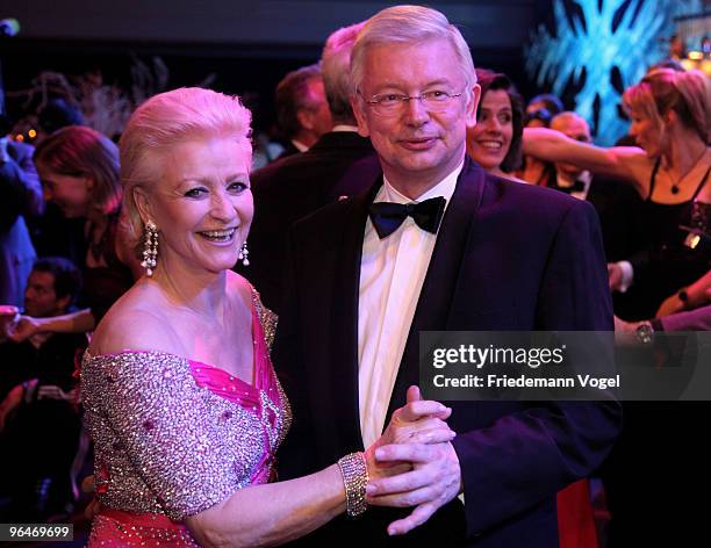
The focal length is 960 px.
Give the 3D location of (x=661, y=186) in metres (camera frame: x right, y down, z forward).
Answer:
(1.03, -0.30, 3.23)

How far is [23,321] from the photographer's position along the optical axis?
3.88m

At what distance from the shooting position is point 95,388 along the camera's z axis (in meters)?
1.77

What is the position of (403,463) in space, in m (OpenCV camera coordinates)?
(0.08, 0.32, 1.61)

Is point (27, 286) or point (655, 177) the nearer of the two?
point (655, 177)

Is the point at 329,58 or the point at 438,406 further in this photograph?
the point at 329,58

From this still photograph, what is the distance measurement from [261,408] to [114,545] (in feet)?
1.31

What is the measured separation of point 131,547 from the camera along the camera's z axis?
1890mm

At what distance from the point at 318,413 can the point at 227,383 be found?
189mm

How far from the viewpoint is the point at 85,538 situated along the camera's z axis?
3703mm

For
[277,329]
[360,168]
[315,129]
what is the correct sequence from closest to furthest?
1. [277,329]
2. [360,168]
3. [315,129]

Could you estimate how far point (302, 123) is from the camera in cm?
400

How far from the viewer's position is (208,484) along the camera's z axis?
1.67 metres

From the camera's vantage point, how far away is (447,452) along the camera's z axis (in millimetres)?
1606

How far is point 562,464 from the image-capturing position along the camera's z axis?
166 cm

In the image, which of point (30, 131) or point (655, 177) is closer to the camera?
point (655, 177)

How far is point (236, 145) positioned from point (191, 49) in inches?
334

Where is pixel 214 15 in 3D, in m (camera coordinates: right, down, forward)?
(-1.45, -2.65, 9.85)

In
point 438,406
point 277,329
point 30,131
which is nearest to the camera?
point 438,406

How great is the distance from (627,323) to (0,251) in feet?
10.3

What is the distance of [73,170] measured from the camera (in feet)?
12.0

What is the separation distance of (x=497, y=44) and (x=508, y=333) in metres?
9.17

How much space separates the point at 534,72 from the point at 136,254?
9.02m
